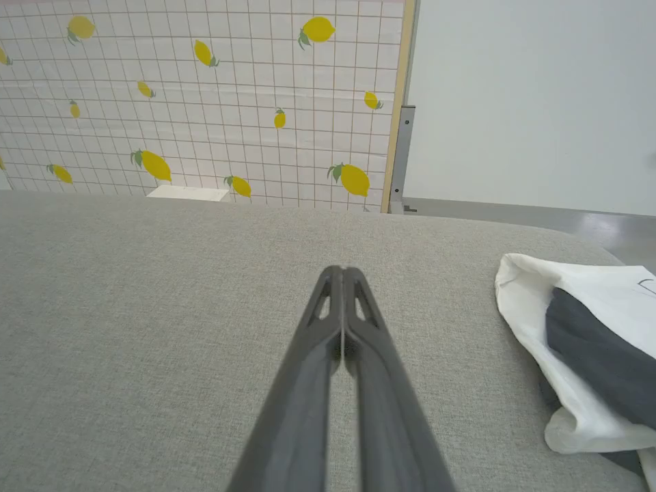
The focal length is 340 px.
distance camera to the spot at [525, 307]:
287 mm
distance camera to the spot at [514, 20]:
819 mm
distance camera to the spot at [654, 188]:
1003 mm
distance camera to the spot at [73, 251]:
355 mm
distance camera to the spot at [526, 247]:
401 mm
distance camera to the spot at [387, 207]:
982 mm
